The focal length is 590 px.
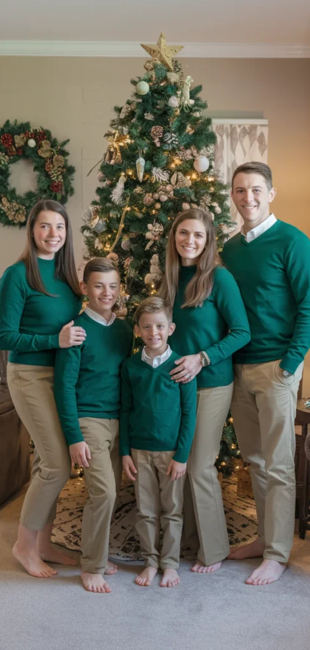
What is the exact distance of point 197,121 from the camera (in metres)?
2.88

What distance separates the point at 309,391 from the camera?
486 centimetres

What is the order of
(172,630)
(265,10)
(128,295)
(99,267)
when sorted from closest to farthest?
(172,630)
(99,267)
(128,295)
(265,10)

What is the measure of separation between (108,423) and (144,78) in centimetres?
166

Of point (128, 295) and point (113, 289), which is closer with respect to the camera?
point (113, 289)

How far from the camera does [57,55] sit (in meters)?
4.83

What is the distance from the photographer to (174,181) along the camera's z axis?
2795 mm

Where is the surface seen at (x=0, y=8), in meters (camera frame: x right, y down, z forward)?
(-1.08, -2.21, 4.11)

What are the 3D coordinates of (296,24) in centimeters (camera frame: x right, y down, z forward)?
(105, -222, 437)

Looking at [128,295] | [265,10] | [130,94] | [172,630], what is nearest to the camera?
[172,630]

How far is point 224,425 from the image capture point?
2692mm

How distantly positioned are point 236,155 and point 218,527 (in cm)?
329

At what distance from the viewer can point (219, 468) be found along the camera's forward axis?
3.13 meters

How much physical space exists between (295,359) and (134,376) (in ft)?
2.12

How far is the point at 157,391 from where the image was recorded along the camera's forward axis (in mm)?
2339

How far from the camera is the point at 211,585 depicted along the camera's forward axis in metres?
2.34

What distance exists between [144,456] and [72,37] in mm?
3694

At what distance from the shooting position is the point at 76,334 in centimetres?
228

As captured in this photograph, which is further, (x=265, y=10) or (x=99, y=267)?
(x=265, y=10)

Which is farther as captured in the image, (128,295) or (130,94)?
(130,94)

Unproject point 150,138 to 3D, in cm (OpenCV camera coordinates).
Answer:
(-2, -90, 284)

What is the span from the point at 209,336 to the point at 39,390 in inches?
28.6

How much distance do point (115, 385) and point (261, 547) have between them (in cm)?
98
